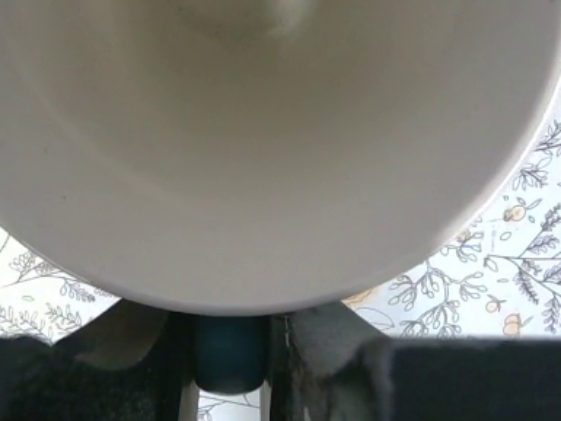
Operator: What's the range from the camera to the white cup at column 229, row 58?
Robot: 12.9 cm, roughly.
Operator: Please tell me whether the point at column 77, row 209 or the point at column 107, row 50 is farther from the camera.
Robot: Probably the point at column 107, row 50.
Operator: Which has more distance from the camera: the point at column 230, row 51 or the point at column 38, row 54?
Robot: The point at column 230, row 51 is farther.
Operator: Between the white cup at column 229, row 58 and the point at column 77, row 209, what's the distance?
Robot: My estimate is 6.2 cm.
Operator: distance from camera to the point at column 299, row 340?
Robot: That's 7.8 cm.
